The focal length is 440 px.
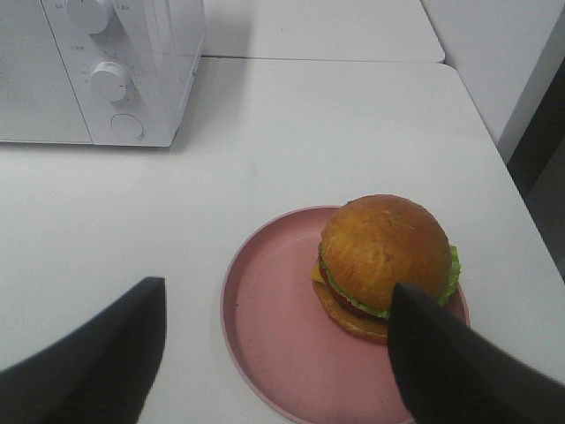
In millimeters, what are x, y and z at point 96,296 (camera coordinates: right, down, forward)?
(-166, 90, 397)

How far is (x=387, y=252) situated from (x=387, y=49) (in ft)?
1.631

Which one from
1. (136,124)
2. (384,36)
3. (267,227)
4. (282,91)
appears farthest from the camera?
(384,36)

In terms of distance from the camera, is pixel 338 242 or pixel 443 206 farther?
pixel 443 206

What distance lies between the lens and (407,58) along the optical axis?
698 mm

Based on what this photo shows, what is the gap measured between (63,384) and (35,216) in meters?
0.451

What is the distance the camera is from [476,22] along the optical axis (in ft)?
2.030

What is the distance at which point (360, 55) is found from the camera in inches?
27.80

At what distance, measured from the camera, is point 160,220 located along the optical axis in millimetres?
462

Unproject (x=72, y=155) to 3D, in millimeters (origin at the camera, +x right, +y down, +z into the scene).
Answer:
(-251, -49, 532)

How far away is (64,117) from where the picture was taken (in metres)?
0.498

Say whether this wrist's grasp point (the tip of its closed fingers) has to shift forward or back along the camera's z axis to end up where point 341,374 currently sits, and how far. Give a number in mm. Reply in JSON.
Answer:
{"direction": "forward", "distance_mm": 226}

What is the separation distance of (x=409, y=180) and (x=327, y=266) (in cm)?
20.6

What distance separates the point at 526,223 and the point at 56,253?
47.7 centimetres

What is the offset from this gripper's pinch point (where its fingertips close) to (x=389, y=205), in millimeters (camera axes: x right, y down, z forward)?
(84, -24, 226)

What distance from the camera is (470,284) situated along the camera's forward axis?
0.411 m

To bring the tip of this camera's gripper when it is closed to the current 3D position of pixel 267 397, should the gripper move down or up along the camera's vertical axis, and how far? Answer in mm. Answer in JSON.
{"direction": "down", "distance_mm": 117}

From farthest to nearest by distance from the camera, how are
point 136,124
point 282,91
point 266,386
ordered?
point 282,91 → point 136,124 → point 266,386

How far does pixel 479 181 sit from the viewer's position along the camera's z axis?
509mm

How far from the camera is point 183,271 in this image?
0.417 metres

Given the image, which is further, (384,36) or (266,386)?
(384,36)

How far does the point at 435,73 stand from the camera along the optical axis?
668mm

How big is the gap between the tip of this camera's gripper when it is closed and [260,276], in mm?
290

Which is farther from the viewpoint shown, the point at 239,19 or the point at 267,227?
the point at 239,19

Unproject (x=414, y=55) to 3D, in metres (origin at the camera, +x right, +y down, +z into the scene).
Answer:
(0.210, -0.224, 0.707)

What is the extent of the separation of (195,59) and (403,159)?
327 mm

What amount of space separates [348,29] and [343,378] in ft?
1.981
